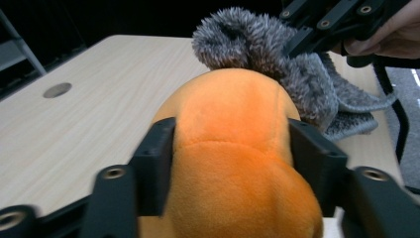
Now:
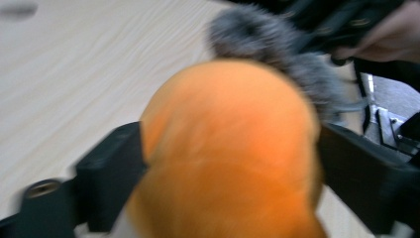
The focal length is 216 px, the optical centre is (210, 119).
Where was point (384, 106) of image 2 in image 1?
out of view
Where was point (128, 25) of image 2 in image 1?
[144, 83]
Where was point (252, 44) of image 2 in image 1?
moved
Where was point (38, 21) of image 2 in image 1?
[72, 96]
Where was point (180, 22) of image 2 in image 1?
[190, 70]
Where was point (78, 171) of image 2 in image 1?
on the gripper
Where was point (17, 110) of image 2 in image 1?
[56, 183]
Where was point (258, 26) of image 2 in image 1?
moved
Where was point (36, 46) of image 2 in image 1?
[70, 119]
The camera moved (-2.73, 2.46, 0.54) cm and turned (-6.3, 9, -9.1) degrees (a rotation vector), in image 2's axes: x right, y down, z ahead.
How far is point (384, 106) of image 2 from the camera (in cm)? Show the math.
Same point in image 1: out of view, so can't triangulate
Depth ≈ 134.9 cm
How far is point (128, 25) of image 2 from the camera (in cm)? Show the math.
Same point in image 1: (144, 83)
Lens distortion: small
Corrected for the turn = (144, 83) rotated by (6.3, -9, 9.1) degrees = (112, 41)
Shift in x = 112 − 128 = -16 px
Pixels from centre = 112 − 210 = -98 px
Depth = (focal length × move right − pixels from centre × move ahead) ÷ shift = (216 × (-2.73) − (-98) × 0.54) ÷ (-16) = (-589.68 − (-52.92)) ÷ (-16) = -536.76 ÷ (-16) = 33.5 cm
